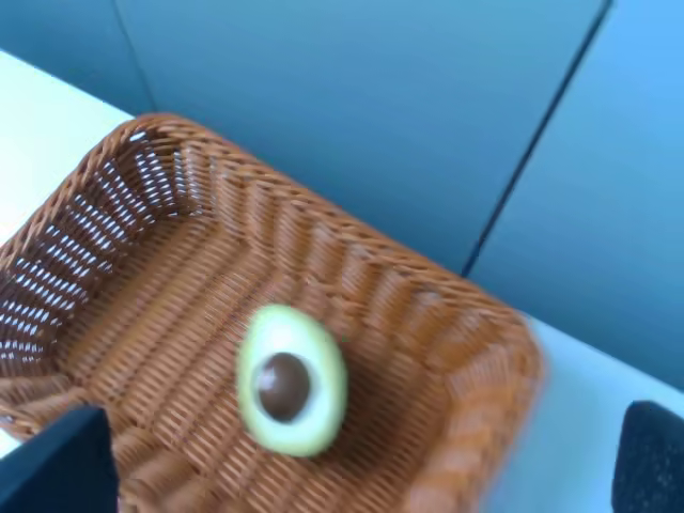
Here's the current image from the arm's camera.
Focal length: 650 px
width (the avocado) - 0.07 meters
distance the basket at (449, 321) to the avocado at (291, 378) - 0.10 meters
the avocado range from camera - 0.36 meters
